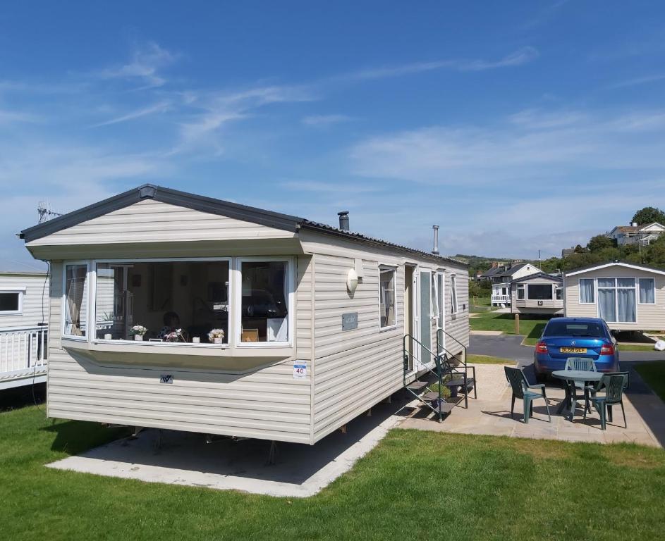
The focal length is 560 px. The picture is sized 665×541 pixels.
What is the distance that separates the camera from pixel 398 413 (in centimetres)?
945

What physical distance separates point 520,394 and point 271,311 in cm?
459

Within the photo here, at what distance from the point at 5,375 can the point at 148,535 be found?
6880 mm

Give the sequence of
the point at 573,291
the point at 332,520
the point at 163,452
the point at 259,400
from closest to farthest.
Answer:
the point at 332,520 → the point at 259,400 → the point at 163,452 → the point at 573,291

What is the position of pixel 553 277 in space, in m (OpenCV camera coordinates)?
(13.22, 0.44, 33.50)

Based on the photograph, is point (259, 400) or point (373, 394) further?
point (373, 394)

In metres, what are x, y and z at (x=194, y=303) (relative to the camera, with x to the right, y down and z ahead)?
(-1.77, 0.42, 7.20)

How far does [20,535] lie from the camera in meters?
4.97

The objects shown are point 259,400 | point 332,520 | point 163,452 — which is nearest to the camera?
point 332,520

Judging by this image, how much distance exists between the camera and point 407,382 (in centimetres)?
949

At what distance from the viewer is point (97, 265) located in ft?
23.0

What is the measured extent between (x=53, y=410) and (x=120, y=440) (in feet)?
3.91

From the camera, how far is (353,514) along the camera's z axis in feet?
17.0

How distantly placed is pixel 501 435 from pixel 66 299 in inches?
245

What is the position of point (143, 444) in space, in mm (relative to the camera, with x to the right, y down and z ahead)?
(-2678, 2474, 7930)

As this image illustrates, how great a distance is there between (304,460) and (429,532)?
2517 millimetres

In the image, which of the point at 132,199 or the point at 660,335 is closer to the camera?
the point at 132,199

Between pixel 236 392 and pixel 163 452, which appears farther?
pixel 163 452

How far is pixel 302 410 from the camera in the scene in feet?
19.7

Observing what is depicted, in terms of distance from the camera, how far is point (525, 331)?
87.7ft

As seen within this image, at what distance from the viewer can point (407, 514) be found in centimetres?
518

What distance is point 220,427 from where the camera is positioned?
6.35m

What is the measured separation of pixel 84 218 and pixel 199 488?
354 cm
